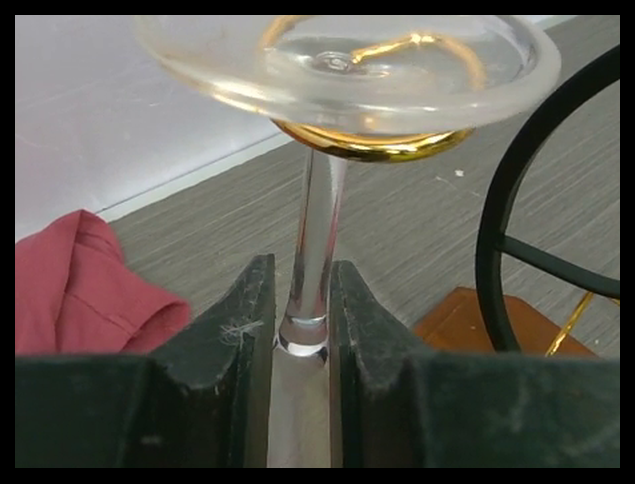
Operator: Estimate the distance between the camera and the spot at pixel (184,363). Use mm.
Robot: 76mm
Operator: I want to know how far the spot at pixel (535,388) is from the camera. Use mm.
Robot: 34mm
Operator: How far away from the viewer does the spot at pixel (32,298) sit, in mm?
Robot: 311mm
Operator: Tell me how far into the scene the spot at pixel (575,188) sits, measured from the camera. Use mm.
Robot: 431mm
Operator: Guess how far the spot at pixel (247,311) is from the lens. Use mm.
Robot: 103mm
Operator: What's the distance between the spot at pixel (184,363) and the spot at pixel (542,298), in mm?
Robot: 341mm
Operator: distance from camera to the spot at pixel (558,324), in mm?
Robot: 355mm
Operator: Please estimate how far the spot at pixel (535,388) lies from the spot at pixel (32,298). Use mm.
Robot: 334mm
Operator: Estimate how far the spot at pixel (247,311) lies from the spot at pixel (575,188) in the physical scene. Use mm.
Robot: 403mm
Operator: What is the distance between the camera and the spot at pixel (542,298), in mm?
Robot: 368mm
